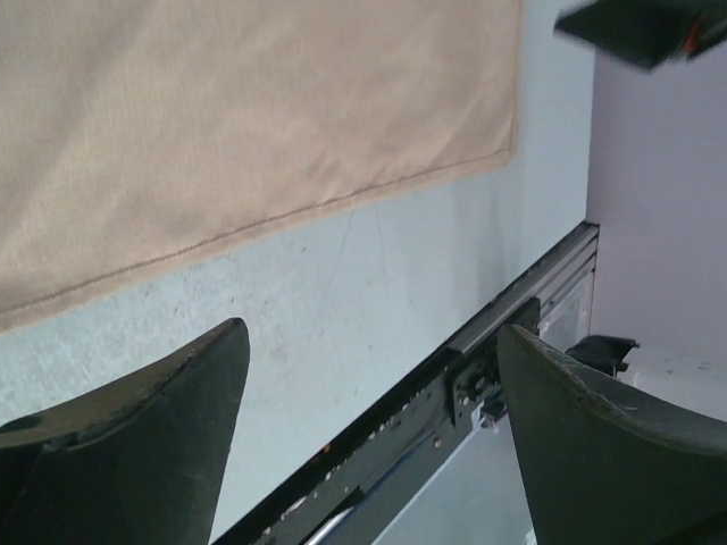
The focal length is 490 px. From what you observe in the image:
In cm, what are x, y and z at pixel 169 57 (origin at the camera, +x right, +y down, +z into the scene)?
(-9.6, -10.7, 24.4)

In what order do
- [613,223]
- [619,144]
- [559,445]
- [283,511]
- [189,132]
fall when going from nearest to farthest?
[559,445], [189,132], [283,511], [619,144], [613,223]

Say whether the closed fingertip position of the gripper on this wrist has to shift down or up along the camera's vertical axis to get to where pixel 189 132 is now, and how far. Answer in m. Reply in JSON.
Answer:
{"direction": "up", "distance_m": 0.092}

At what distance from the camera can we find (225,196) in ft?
0.931

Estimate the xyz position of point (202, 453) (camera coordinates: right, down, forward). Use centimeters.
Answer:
(-3.7, 4.1, 11.1)

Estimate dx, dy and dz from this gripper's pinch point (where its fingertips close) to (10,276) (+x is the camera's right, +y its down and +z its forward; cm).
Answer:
(-15.8, -1.7, 6.8)

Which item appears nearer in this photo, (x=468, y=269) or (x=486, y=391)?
(x=468, y=269)

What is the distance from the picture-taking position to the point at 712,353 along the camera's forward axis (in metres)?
0.709

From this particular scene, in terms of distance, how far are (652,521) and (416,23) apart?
1.224 feet

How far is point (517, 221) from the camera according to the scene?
557mm

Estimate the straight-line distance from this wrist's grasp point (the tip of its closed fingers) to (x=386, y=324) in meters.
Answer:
0.275

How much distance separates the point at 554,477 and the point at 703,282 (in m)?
0.731

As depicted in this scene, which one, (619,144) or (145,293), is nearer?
(145,293)

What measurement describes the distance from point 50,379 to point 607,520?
0.250 metres

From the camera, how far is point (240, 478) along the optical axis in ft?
1.116

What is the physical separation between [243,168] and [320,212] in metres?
0.067

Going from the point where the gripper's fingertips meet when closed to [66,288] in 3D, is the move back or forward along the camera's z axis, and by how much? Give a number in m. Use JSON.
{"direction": "forward", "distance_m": 0.085}

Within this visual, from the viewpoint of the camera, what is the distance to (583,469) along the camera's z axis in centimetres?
8.7

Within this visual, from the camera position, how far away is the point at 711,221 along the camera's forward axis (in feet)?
2.098

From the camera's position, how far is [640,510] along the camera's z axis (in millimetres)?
68

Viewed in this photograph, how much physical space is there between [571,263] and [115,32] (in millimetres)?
642

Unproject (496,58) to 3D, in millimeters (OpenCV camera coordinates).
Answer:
(125, -200, 452)

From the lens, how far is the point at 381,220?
0.385 meters

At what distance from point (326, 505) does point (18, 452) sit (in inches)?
15.77

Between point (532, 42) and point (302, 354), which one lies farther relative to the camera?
point (532, 42)

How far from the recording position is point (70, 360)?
0.243 meters

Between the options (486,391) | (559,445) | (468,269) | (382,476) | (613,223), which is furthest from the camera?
(613,223)
